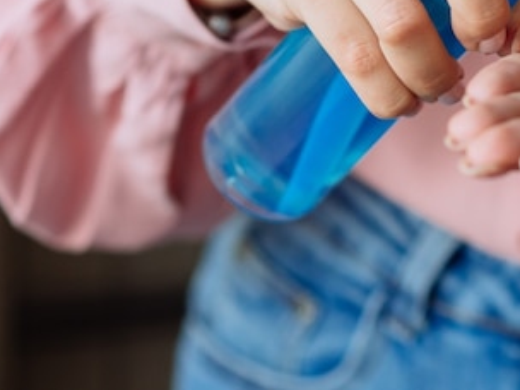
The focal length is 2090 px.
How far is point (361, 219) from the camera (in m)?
0.859
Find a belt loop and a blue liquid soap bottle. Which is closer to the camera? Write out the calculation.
Belt loop: at (421, 276), depth ≈ 83.2 cm
Blue liquid soap bottle: at (317, 98), depth ≈ 68.6 cm
Comparison: 68.6 < 83.2
Closer: blue liquid soap bottle
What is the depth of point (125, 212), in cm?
86.2
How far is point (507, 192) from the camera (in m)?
0.813
